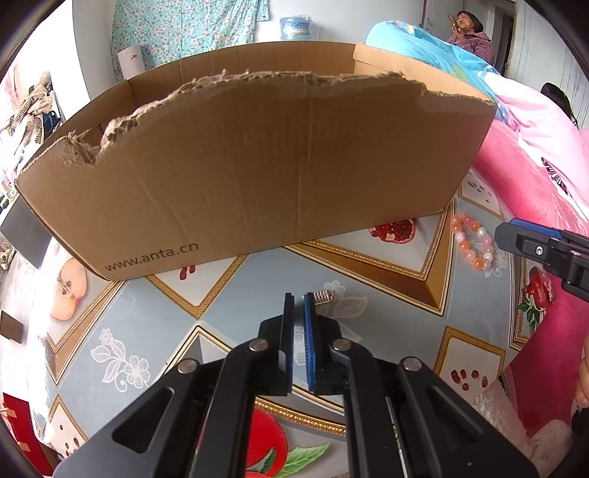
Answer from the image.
Between the spot at <460, 159> and the large open cardboard box at <257, 165>, the greater distance from the camera belongs to the spot at <460, 159>.
The spot at <191, 157> appears at a camera distance of 81 mm.
As far as I can tell, the spot at <339, 259> is 148 mm from the camera.
The actual distance between the spot at <460, 159> and the large open cardboard box at <257, 165> is close to 137 mm.
The spot at <175, 224> sits 109 mm from the camera.
Seen from the camera, the spot at <356, 240> lies at a depth of 156 mm.
Measured from the camera, the spot at <399, 234> is 160 mm away.
From where the picture was taken, the spot at <160, 277> is about 139 mm away.
